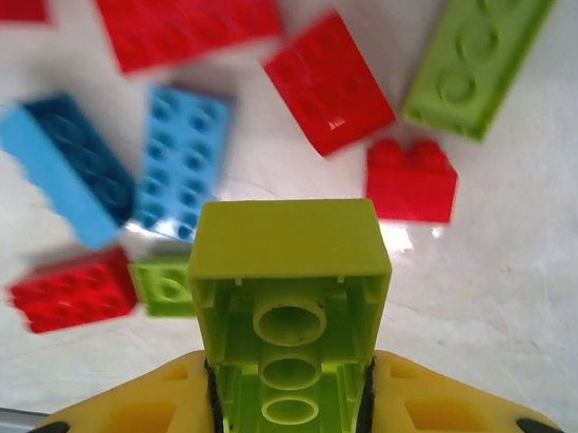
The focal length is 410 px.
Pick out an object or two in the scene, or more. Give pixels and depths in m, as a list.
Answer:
- lime green lego (290, 314): 0.083 m

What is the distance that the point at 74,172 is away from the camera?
16.4 centimetres

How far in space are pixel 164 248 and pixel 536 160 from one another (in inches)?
6.79

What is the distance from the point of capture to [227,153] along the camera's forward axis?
0.184 metres

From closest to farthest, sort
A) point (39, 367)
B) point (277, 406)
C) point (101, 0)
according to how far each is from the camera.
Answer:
point (277, 406), point (101, 0), point (39, 367)

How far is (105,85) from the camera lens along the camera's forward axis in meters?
0.179

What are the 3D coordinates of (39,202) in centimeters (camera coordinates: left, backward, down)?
(12.8, -20.9, -0.7)

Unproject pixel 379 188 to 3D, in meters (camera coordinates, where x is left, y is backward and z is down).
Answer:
(-0.032, -0.148, -0.010)

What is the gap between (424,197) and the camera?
5.81 inches

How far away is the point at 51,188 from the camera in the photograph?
6.60 inches

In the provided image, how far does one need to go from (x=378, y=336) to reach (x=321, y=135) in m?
0.113

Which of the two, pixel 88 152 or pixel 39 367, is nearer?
pixel 88 152

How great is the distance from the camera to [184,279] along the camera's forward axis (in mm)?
207

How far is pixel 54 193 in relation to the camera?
16.9 cm

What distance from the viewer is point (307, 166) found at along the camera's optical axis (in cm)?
18.2

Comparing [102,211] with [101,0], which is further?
[102,211]

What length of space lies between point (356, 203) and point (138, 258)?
0.530ft

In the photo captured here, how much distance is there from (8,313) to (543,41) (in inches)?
11.93
